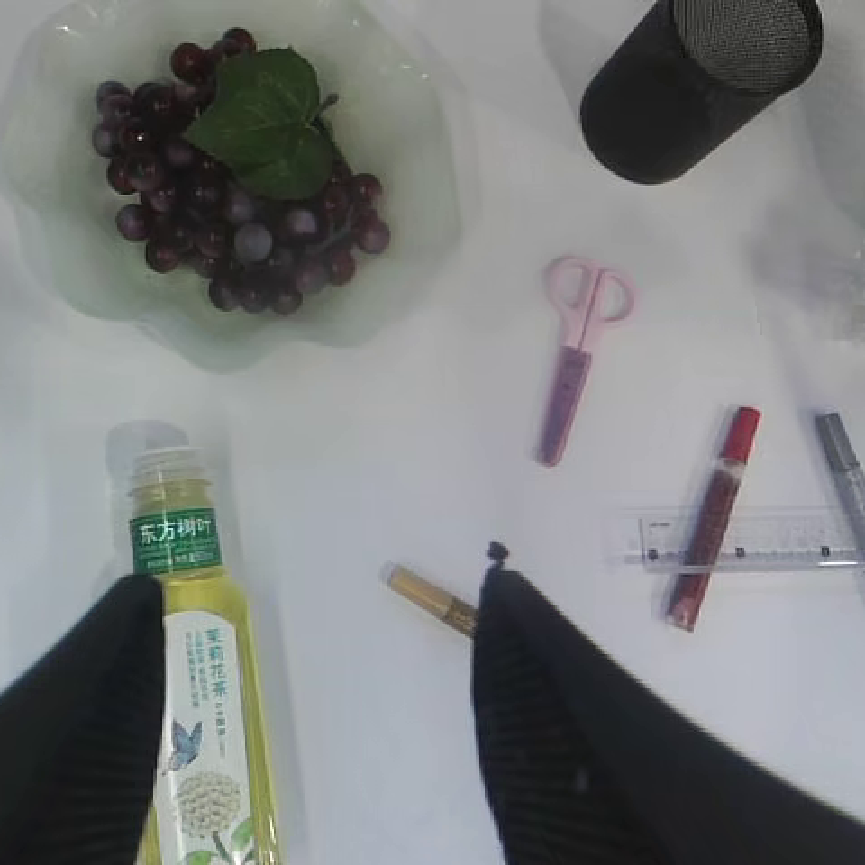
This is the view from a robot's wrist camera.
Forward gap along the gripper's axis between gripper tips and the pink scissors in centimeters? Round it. 39 cm.
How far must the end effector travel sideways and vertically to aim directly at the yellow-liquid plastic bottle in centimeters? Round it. Left by 4 cm / down by 22 cm.
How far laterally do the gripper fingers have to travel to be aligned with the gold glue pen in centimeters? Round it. Right by 5 cm.
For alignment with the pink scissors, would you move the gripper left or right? Right.
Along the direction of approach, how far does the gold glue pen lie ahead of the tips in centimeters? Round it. 29 cm.
